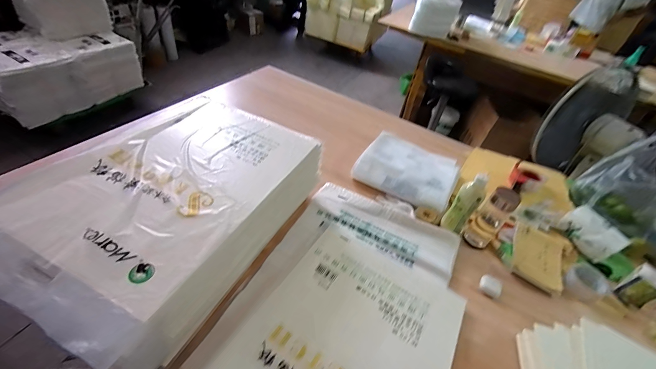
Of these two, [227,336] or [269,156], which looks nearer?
[227,336]

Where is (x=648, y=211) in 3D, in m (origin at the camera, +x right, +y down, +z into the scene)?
(0.954, 0.080, 0.903)

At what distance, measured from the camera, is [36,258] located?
46.7 cm

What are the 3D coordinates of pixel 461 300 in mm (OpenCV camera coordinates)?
(316, 274, 718)

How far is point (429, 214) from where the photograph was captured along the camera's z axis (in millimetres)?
885

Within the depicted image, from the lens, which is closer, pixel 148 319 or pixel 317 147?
pixel 148 319

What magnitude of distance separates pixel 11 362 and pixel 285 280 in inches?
55.33

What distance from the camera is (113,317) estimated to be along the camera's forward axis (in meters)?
0.41

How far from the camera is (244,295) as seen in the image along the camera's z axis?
0.64 meters

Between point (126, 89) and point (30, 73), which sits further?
point (126, 89)

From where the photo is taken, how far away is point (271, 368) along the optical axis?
1.748 feet

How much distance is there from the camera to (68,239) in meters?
0.49

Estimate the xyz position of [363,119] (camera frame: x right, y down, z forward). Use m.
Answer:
(0.174, -0.320, 1.493)

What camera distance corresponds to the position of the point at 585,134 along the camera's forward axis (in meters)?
1.14

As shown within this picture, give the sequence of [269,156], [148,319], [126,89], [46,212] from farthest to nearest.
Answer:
[126,89]
[269,156]
[46,212]
[148,319]

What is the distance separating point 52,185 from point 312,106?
1.12 m

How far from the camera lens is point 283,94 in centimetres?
146.9

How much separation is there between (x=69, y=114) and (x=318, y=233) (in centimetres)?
220.5

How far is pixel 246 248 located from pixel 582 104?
1.28 metres

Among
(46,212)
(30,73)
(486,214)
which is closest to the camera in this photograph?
(46,212)

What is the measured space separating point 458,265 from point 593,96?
2.819ft

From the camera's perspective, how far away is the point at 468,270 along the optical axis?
0.78 meters

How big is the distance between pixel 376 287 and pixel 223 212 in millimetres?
382
